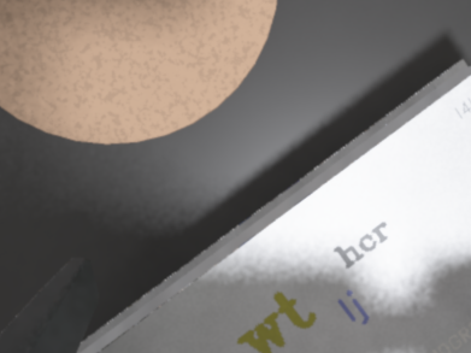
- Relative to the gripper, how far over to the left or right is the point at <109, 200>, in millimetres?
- 53 mm left
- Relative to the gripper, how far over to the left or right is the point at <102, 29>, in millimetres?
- 52 mm left
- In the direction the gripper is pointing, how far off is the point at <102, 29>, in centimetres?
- ~3.9 cm
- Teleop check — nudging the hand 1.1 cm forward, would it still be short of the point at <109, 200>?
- yes
